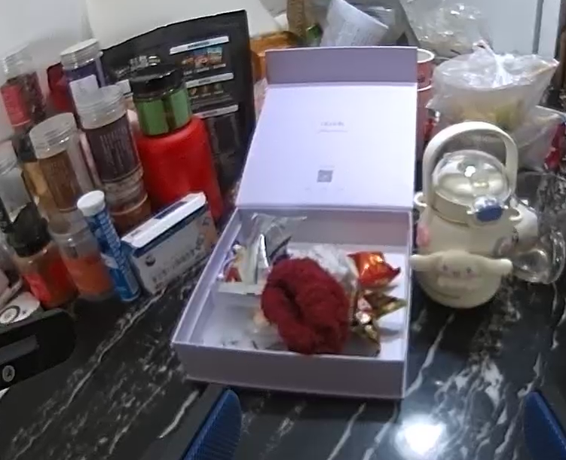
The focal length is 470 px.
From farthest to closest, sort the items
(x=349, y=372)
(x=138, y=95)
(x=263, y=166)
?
1. (x=263, y=166)
2. (x=138, y=95)
3. (x=349, y=372)

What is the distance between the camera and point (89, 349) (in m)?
0.515

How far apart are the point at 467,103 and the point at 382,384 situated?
39.9 cm

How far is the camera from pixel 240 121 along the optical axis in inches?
26.56

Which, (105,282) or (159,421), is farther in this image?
(105,282)

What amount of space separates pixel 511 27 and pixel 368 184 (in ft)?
2.464

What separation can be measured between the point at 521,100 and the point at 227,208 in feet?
1.469

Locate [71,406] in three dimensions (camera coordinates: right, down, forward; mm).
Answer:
(-244, 184, 452)

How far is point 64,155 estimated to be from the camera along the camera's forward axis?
491 mm

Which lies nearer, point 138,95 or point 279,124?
point 138,95

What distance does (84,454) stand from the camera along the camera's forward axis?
0.403m

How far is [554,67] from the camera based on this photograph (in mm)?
506

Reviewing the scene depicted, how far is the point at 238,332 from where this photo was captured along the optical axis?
48.5 centimetres

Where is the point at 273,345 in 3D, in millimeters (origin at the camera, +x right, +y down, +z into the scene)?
(-12, 116, 463)

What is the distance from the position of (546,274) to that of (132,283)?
1.649 ft

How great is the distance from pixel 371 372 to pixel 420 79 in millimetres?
450

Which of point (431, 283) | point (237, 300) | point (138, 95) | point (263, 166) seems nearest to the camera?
point (431, 283)

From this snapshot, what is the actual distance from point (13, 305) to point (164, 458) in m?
0.595

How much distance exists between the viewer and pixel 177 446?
0.310 ft

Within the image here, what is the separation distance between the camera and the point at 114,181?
549 mm

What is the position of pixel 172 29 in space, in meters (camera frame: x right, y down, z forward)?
(-0.169, -0.286, 0.614)

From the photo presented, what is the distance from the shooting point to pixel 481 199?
1.271ft

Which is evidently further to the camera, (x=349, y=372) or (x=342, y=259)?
(x=342, y=259)
